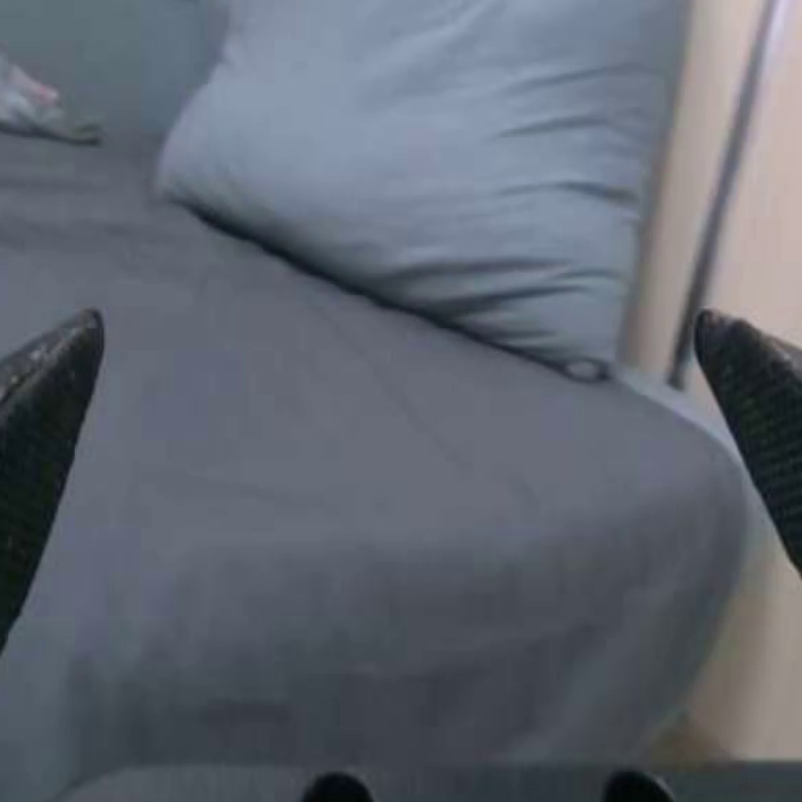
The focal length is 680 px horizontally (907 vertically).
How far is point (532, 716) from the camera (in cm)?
45.7
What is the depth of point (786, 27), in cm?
74.8
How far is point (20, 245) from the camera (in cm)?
60.7
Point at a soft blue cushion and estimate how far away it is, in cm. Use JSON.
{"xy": [435, 128], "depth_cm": 82.2}
